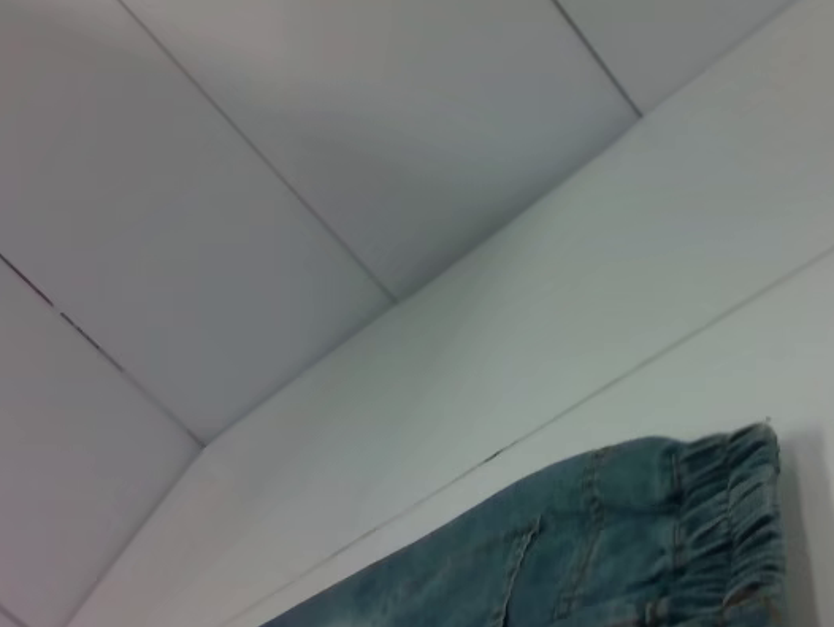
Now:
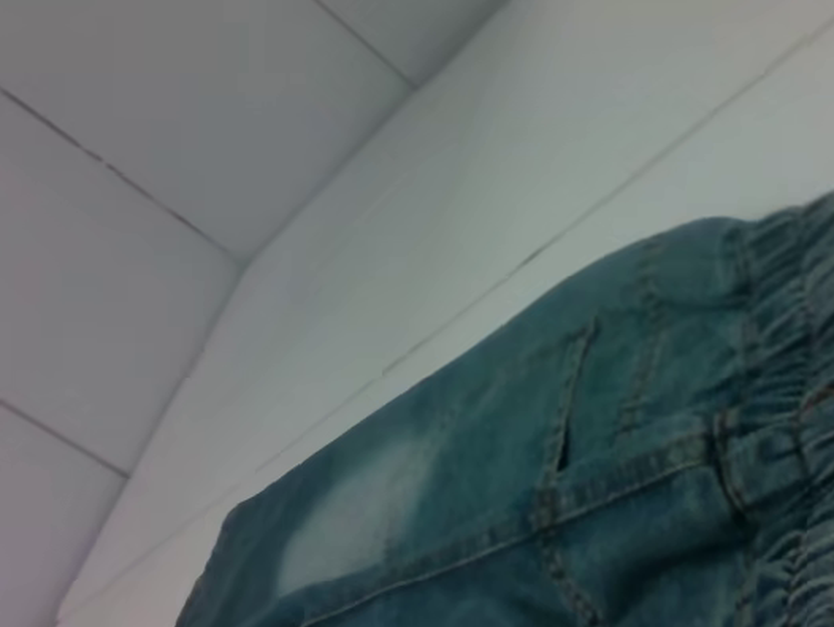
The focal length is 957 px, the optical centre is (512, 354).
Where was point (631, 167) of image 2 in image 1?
[586, 387]
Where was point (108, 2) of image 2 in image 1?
[117, 189]
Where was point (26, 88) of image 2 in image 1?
[20, 255]
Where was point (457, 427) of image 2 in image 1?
[401, 611]
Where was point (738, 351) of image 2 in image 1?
[667, 551]
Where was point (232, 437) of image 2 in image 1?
[162, 612]
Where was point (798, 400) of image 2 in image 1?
[720, 597]
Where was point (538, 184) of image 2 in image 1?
[499, 394]
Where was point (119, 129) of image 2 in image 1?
[102, 303]
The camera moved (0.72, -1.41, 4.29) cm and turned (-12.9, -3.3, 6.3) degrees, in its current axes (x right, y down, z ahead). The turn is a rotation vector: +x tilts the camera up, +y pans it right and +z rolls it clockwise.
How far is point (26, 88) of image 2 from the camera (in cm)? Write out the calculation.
Same point in image 1: (20, 255)
Lens distortion: small
With the camera's turn undone = (20, 255) rotated by (12.9, 3.3, -6.3) degrees = (49, 89)
Parallax in x = 49 - 26 = 23 px
Pixels from centre = 49 - 512 = -463 px
Depth = (focal length * move right - pixels from centre * move ahead) / parallax = (957 * 0.72 - (-463) * 4.29) / 23 = (689.04 - (-1986.27)) / 23 = 2675.31 / 23 = 116.3 cm
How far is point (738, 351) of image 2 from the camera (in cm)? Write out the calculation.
Same point in image 1: (667, 551)
Lens distortion: small
With the camera's turn undone = (667, 551) rotated by (12.9, 3.3, -6.3) degrees = (730, 313)
Parallax in y = 313 - 351 = -38 px
Pixels from centre = 313 - 354 = -41 px
Depth = (focal length * move down - pixels from centre * move ahead) / parallax = (957 * (-1.41) - (-41) * 4.29) / (-38) = (-1349.37 - (-175.89)) / (-38) = -1173.48 / (-38) = 30.9 cm
